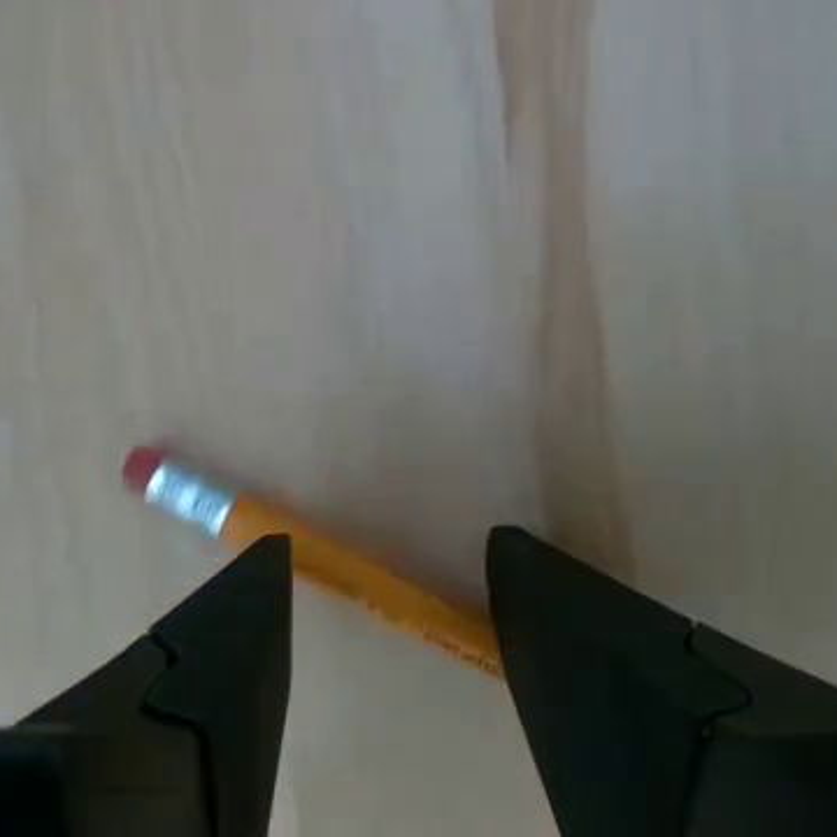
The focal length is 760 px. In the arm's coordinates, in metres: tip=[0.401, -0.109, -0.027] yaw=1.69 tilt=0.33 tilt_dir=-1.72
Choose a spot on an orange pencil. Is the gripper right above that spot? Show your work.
Orange pencil: at (324, 559)
Where the gripper would land: (387, 558)
Error right in the image ≈ -0.003 m
Error up in the image ≈ 0.008 m
Image right, in the arm's axes = (cos(yaw), sin(yaw)) = (cos(1.69), sin(1.69)) = (-0.119, 0.993)
Image up, in the arm's axes = (-sin(yaw), cos(yaw)) = (-0.993, -0.119)
Move = error right · image right + error up · image up = -0.003 · (-0.119, 0.993) + 0.008 · (-0.993, -0.119) = (-0.008, -0.004) m
Goal = tip + move = (0.401, -0.109) + (-0.008, -0.004) = (0.393, -0.113) m
Distance to move = √((-0.008)² + (-0.004)²) = 0.009 m
Lined up (within 0.02 m)? 0.009 < 0.02, so yes
